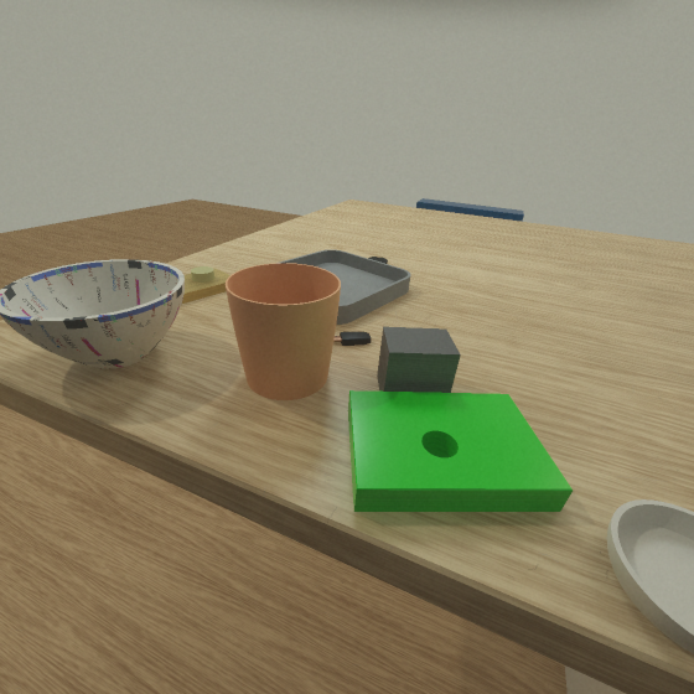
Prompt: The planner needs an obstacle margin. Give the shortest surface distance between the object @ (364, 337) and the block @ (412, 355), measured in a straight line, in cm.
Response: 4.4 cm.

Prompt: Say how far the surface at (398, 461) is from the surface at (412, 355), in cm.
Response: 6.9 cm.

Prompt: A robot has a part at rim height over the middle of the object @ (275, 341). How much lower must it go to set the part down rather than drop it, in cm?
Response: 7.1 cm.

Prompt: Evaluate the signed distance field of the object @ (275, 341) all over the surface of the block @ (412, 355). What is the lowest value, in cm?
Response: 3.3 cm.

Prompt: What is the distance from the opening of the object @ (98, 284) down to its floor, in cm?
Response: 5.4 cm.

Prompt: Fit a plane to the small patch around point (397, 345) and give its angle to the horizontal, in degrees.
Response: 0 deg.

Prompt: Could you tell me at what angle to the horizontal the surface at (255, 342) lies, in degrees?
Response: 85 deg.

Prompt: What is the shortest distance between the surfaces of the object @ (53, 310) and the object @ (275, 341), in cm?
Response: 4.2 cm.

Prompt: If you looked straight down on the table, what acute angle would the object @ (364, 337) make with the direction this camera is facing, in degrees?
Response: 79 deg.

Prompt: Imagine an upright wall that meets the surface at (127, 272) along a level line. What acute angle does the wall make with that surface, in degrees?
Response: 14 deg.

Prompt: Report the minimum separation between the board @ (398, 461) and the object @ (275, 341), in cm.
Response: 2.6 cm.

